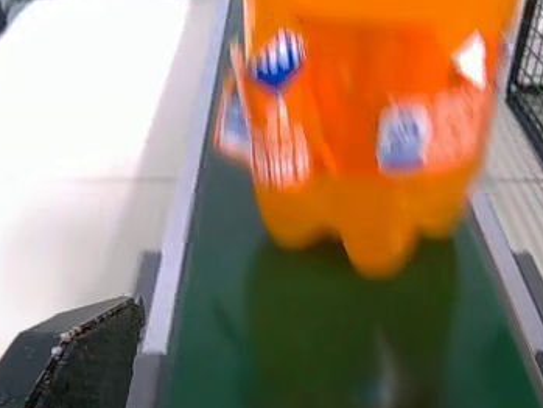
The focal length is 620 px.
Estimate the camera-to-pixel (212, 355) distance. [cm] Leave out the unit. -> 13.2
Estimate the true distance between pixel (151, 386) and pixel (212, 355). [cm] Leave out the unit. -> 1.5
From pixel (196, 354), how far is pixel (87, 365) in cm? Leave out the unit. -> 5.7
